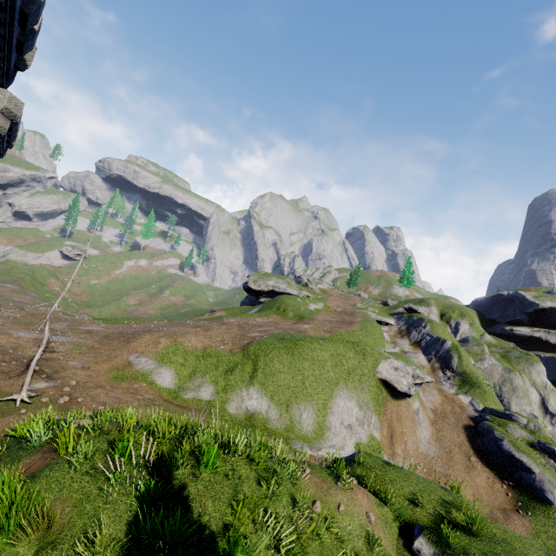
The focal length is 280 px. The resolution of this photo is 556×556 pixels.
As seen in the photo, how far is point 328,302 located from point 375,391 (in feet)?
84.1

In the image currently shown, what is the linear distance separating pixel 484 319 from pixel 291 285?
123 ft

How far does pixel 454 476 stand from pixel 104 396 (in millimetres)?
23962

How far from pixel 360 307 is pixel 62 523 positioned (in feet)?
151

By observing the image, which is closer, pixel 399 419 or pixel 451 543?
pixel 451 543

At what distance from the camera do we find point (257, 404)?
1983cm

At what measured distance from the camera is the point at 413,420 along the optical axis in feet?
73.8

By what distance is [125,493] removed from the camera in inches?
255

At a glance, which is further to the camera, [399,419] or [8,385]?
[399,419]

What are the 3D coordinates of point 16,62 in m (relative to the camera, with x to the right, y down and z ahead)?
(-14.11, -11.62, 15.02)

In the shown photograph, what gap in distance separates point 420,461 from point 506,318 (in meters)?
42.2

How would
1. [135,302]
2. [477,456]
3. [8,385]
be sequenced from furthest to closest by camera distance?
1. [135,302]
2. [477,456]
3. [8,385]

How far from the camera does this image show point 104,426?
8.77 m

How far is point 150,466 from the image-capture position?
736 centimetres

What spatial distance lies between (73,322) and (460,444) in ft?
116

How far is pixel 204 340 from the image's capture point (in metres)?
24.5

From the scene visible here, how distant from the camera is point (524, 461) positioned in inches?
762

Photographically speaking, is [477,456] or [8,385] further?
[477,456]

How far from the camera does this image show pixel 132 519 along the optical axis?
605 centimetres

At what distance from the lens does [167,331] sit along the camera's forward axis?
77.9ft

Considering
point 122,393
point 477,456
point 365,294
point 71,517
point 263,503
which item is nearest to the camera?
point 71,517

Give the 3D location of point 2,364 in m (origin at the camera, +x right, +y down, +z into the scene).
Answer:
(-14.82, 4.64, 14.94)

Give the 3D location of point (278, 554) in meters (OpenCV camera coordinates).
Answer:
(0.01, 6.75, 6.78)
